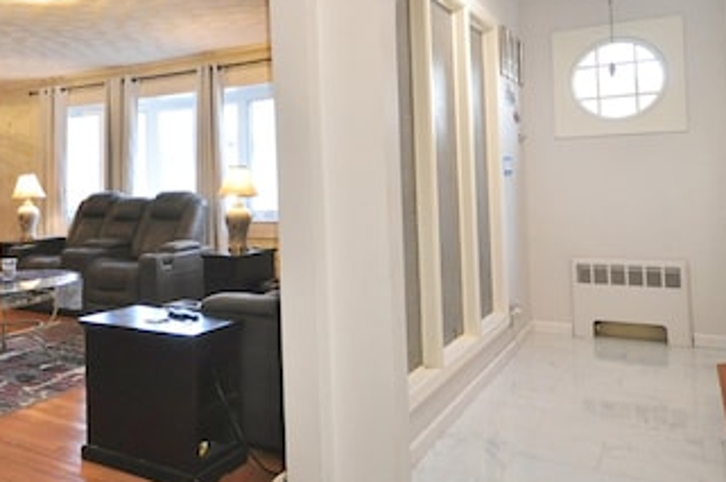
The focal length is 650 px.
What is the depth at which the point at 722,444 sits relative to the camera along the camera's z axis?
3.33 m

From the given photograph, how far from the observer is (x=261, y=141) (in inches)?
246

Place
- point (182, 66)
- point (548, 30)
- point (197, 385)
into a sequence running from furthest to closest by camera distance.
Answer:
point (182, 66)
point (548, 30)
point (197, 385)

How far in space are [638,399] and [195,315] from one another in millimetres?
2432

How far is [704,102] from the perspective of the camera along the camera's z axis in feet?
15.8

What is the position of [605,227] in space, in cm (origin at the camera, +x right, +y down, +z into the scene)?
(167, -14, 513)

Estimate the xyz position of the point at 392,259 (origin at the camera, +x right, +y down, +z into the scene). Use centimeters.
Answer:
(7, 5, 210)

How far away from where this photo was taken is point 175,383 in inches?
99.4

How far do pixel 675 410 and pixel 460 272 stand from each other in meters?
1.18

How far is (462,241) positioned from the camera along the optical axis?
3.84 metres

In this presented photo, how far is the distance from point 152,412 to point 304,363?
874 millimetres

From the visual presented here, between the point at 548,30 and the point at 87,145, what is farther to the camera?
the point at 87,145

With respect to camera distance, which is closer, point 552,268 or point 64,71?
point 552,268

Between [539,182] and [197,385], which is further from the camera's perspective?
[539,182]

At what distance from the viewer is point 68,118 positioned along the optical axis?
7042 millimetres

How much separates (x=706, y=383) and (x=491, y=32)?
2.37 m

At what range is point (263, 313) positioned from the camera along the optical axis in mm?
2699

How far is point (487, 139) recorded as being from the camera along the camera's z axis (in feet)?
14.2

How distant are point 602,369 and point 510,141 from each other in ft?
5.14

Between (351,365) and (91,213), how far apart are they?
5.00 metres

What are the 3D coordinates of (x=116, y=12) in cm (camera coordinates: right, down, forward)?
(-183, -170, 441)

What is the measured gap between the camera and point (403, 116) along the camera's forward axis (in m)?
2.97

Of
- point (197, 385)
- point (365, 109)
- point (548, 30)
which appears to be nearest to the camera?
point (365, 109)
